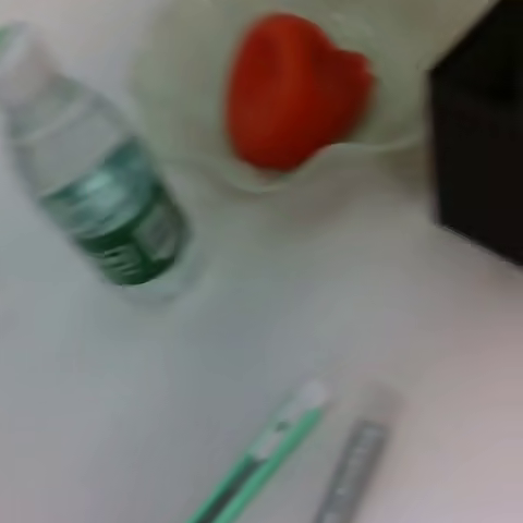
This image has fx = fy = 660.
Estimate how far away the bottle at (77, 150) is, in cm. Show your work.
True size ≈ 5.9 cm
Edges: (27, 185), (125, 119)
Size in pixels = √((125 - 27)² + (185 - 119)²) = 118 px
Depth = focal length · true size / size in pixels = 660 · 5.9 / 118 = 33.0 cm
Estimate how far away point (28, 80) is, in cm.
27.2
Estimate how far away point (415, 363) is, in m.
0.32
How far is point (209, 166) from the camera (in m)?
0.43
